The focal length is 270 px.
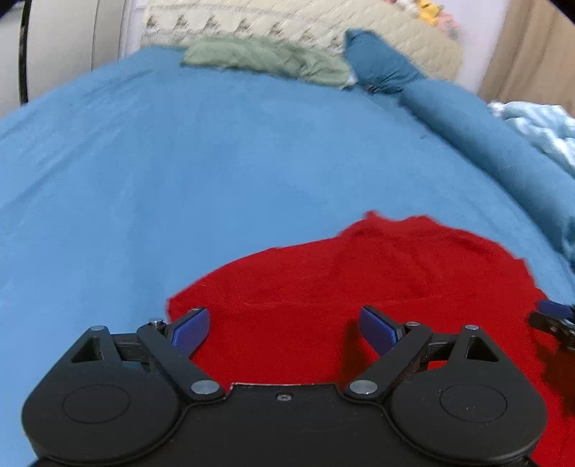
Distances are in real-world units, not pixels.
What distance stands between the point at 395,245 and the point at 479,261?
123mm

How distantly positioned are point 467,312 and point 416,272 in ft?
0.19

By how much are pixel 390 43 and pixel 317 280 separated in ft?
4.89

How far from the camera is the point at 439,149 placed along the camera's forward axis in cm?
58.2

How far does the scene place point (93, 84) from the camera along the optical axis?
381 millimetres

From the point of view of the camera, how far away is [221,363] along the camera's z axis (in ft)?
0.39

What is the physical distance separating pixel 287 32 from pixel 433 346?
1344mm

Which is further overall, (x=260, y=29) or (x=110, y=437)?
(x=260, y=29)

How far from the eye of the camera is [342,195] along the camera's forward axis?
0.865 feet

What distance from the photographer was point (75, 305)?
0.371 ft

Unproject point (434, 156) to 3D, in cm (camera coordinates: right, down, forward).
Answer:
(34.0, -21.3, 51.5)

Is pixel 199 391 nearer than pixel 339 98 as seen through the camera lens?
Yes

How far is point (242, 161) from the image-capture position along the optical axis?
0.867 feet

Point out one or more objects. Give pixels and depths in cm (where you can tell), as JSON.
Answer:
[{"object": "light blue blanket", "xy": [539, 129]}, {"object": "small red garment", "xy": [377, 283], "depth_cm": 18.3}, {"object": "blue bed sheet", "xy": [179, 161], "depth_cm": 23.8}]

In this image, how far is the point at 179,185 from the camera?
0.21 m

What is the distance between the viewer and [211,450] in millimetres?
40

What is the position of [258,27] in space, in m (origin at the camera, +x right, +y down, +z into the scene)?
(-0.128, -1.009, 0.897)

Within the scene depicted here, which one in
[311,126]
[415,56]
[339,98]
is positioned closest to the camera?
[311,126]
